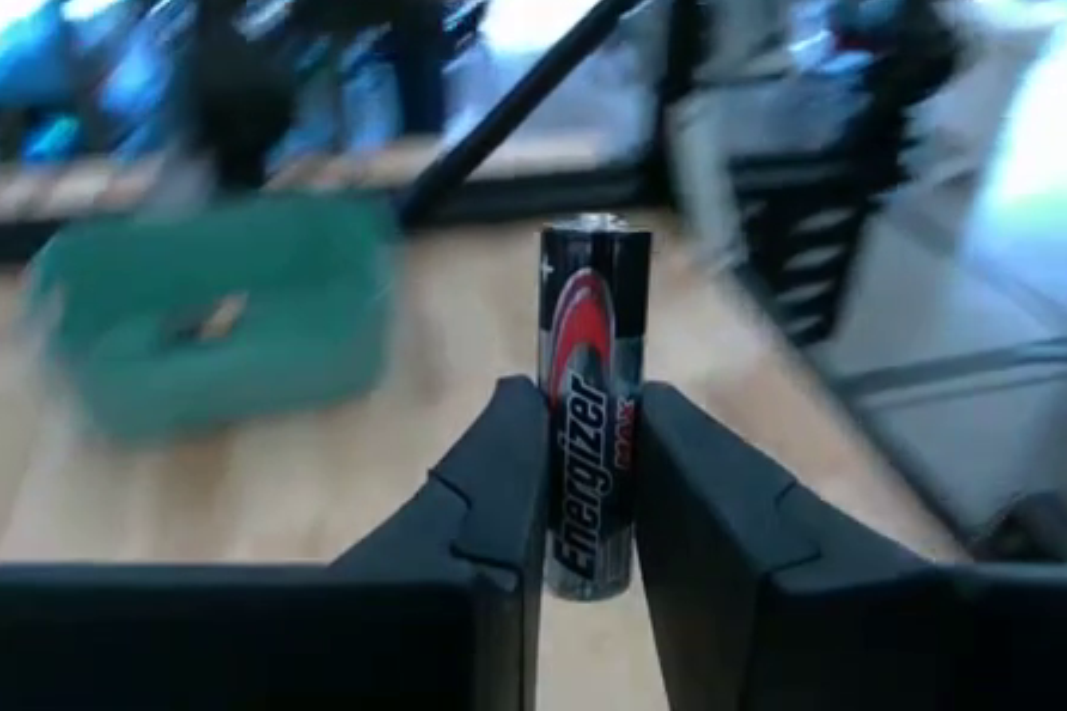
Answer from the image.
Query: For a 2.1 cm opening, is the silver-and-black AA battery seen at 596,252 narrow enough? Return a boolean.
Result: True
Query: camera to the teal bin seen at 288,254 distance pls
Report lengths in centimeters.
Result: 55.7
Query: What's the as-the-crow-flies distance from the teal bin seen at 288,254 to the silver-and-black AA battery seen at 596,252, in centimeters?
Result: 49.7
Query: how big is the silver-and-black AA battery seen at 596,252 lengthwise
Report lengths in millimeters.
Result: 49
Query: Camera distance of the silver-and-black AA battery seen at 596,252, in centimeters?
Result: 9.3
